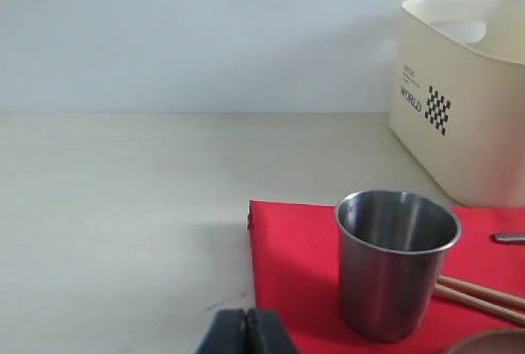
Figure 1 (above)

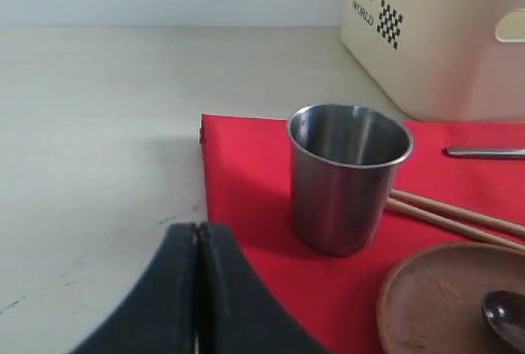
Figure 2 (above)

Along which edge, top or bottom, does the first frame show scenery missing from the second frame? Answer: top
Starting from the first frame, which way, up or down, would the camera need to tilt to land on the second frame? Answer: down
